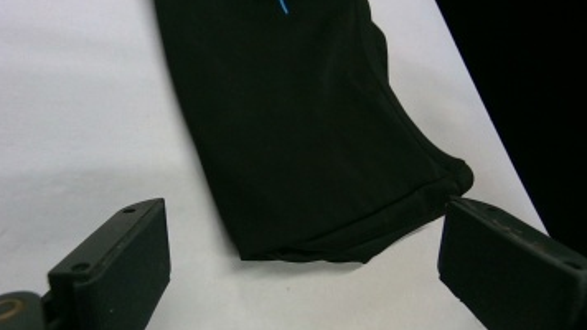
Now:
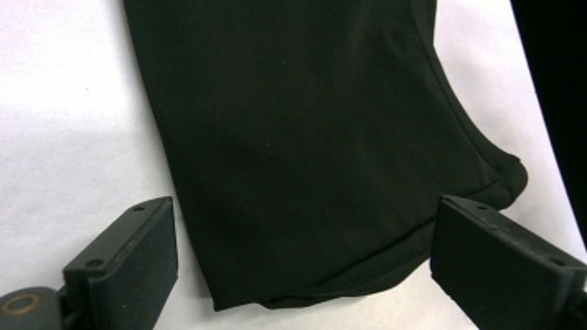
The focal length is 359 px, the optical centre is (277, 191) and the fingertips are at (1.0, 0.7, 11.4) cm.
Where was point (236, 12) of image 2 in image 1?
[241, 64]
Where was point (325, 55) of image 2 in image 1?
[305, 90]
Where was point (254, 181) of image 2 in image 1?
[261, 172]
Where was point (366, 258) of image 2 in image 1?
[347, 224]
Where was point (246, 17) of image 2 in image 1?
[248, 67]
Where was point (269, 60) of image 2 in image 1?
[265, 94]
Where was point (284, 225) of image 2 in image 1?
[285, 201]
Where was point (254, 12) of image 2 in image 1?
[253, 63]
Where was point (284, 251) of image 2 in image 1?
[287, 219]
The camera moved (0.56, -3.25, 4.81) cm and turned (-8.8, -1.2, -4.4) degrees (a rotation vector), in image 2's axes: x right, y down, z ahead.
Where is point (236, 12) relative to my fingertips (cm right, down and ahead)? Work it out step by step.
In image 1: (241, 64)
Lens distortion: small
Without the rotation = (241, 64) rotated by (8.8, 1.2, 4.4) degrees = (259, -4)
Disparity in x = 259 - 236 = 23 px
Pixels from centre = 259 - 277 = -18 px
Depth = (focal length * move right - pixels from centre * move ahead) / disparity = (359 * 0.56 - (-18) * 4.81) / 23 = (201.04 - (-86.58)) / 23 = 287.62 / 23 = 12.5 cm
Right of the camera = (x - centre x) * depth / focal length = (236 - 277) * 12.5 / 359 = -1.4 cm
Down from the camera = (y - centre y) * depth / focal length = (12 - 191) * 12.5 / 359 = -6.2 cm
Offset = (right, down, depth) - fingertips = (-1.4, -6.2, 12.5) - (1.0, 0.7, 11.4) = (-2.4, -6.9, 1.1) cm
If I closed now, would that point be between the fingertips? no
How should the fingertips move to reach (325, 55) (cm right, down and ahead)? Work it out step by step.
In image 1: (305, 90)
Lens distortion: small
Without the rotation = (305, 90) rotated by (8.8, 1.2, 4.4) degrees = (325, 30)
Disparity in y = 30 - 55 = -25 px
Pixels from centre = 30 - 191 = -161 px
Depth = (focal length * move down - pixels from centre * move ahead) / disparity = (359 * (-3.25) - (-161) * 4.81) / (-25) = (-1166.75 - (-774.41)) / (-25) = -392.34 / (-25) = 15.7 cm
Right of the camera = (x - centre x) * depth / focal length = (325 - 277) * 15.7 / 359 = 2.1 cm
Down from the camera = (y - centre y) * depth / focal length = (55 - 191) * 15.7 / 359 = -5.9 cm
Offset = (right, down, depth) - fingertips = (2.1, -5.9, 15.7) - (1.0, 0.7, 11.4) = (1.1, -6.6, 4.3) cm
If I closed now, would that point be between the fingertips? no
